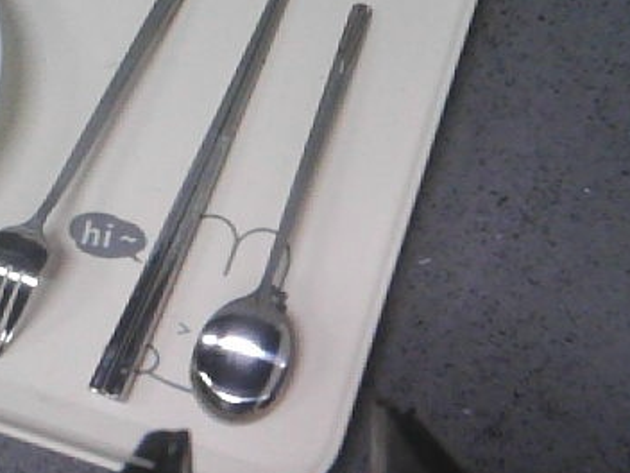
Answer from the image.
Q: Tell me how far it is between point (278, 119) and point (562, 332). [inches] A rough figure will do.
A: 5
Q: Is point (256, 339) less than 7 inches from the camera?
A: No
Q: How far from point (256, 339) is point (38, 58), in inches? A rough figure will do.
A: 6
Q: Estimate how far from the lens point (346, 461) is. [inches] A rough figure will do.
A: 13
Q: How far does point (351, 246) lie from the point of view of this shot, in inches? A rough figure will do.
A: 14
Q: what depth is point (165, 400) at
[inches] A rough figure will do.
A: 13
